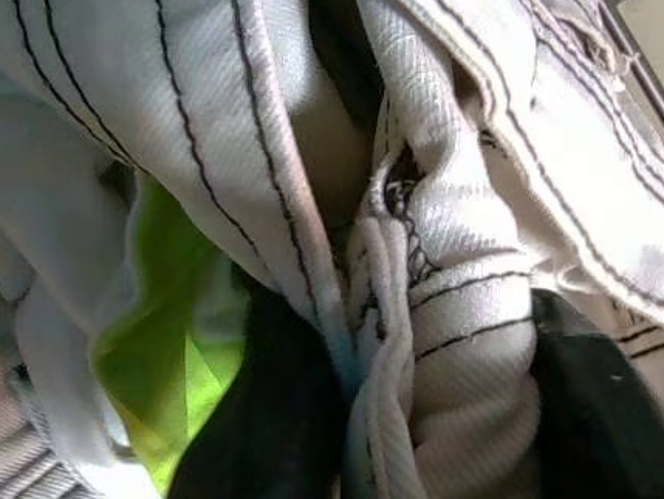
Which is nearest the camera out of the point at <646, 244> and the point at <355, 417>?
The point at <355, 417>

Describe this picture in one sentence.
A close-up shows white fabric with dark stitching bunched up between two black gripper fingers, with some bright green material to the left.

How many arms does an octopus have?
Eight arms

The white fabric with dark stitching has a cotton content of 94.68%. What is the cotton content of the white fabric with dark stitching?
94.68%

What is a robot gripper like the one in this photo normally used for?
Grasping and moving objects

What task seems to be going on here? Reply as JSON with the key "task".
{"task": "picking up or handling fabric items"}

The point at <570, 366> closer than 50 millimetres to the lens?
No

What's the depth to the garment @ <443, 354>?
68 millimetres

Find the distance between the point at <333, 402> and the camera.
69 millimetres

